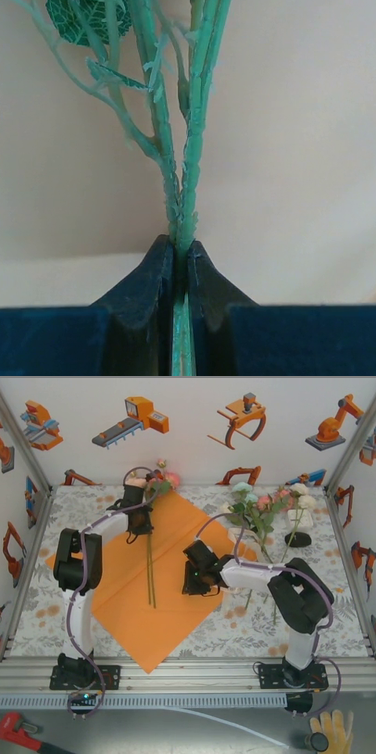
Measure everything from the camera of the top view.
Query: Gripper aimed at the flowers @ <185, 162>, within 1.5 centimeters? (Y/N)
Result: N.
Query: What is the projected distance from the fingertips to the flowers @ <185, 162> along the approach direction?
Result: It's 15 millimeters.
